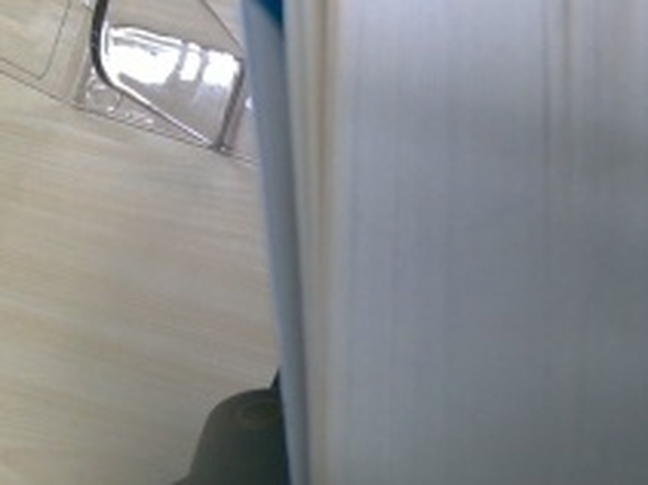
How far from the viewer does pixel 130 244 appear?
334mm

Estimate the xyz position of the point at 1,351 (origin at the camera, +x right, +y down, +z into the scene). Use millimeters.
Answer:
(-151, 53, 344)

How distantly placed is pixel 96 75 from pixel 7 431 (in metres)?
0.175

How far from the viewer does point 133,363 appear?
1.085ft

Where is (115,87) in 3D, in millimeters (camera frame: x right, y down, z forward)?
(-97, -74, 339)

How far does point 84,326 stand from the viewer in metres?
0.336

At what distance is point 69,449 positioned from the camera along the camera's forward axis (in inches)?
13.16

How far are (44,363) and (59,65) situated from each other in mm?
143

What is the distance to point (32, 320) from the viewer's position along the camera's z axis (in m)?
0.342

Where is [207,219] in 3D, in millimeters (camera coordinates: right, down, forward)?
(-53, -11, 328)

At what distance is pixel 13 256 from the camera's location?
1.132 feet

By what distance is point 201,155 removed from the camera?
330 millimetres

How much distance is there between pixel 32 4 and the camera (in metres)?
0.349

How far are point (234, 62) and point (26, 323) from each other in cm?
16.0

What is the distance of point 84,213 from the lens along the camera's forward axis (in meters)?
0.339

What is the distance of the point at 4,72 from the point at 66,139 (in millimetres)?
45

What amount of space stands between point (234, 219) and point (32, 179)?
10.1 cm

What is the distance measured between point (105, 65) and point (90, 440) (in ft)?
0.585
